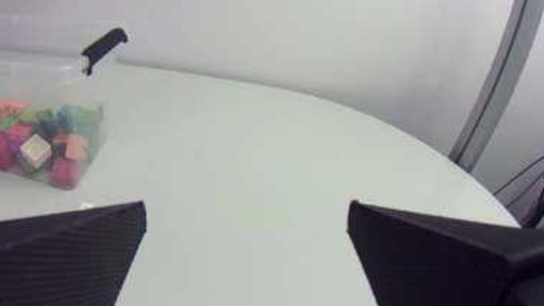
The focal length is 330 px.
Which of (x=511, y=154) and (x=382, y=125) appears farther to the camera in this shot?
(x=511, y=154)

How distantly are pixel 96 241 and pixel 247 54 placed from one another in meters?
0.714

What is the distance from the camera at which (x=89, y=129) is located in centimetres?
37.1

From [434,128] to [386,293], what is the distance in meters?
0.952

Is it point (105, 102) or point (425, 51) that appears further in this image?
point (425, 51)

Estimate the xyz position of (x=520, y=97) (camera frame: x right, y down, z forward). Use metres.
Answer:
(0.821, -0.159, 0.851)

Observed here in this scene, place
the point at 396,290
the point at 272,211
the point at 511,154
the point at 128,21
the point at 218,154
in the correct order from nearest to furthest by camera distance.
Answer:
the point at 396,290 < the point at 272,211 < the point at 218,154 < the point at 128,21 < the point at 511,154

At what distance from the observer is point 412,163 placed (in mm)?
623

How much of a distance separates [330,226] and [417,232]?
14.73 inches

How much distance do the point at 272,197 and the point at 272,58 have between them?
1.338ft

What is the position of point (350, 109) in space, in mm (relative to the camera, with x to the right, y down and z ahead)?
(186, -101, 764)

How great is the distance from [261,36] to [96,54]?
476mm

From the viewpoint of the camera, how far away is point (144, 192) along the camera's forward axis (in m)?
0.404

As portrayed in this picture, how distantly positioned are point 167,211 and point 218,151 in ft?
0.500

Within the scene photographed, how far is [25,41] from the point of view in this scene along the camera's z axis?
0.383 meters

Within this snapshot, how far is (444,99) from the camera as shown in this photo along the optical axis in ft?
2.797

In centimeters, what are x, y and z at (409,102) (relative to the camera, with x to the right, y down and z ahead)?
(38.2, -13.4, 84.9)

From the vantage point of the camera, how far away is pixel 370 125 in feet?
2.375

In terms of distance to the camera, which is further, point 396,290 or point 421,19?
point 421,19

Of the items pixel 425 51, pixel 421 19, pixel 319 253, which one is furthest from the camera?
pixel 425 51

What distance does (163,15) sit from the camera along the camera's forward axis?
665 millimetres

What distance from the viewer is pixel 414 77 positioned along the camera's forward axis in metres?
0.807

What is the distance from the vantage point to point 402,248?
0.245ft
